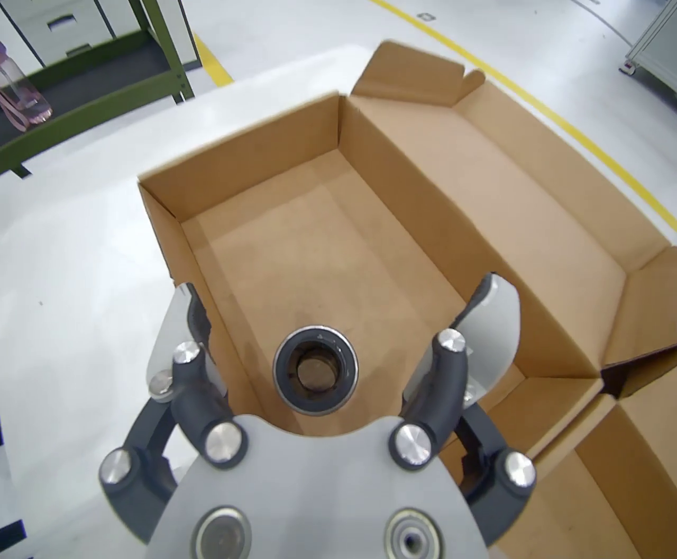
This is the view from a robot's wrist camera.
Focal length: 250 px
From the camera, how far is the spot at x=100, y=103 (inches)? Close to 23.8 inches.
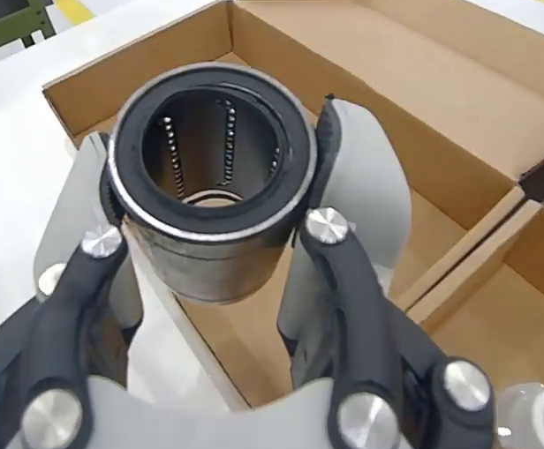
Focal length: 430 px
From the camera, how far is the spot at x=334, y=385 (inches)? Close to 2.8 inches.
